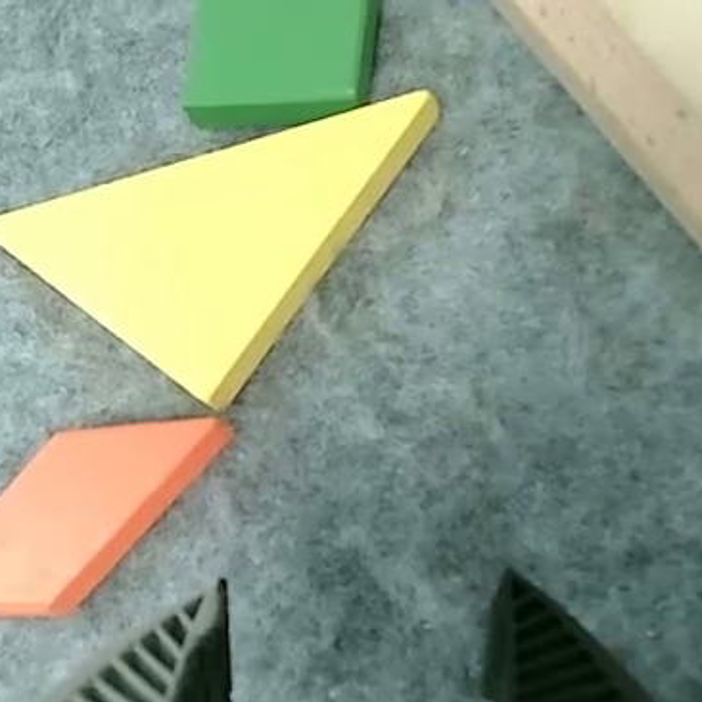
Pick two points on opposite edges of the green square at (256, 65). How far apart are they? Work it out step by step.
Actual size ~ 3.7 cm
Opposite edges: (187, 65), (374, 65)
Size in pixels = 374 - 187 = 187 px
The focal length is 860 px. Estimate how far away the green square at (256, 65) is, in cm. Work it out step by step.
Depth = focal length * actual size / size in pixels = 860 * 3.7 / 187 = 17.0 cm
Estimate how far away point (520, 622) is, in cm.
11.7
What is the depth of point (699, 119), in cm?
14.4
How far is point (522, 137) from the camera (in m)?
0.157
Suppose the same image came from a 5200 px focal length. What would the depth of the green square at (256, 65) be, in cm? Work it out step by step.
Depth = focal length * actual size / size in pixels = 5200 * 3.7 / 187 = 102.9 cm
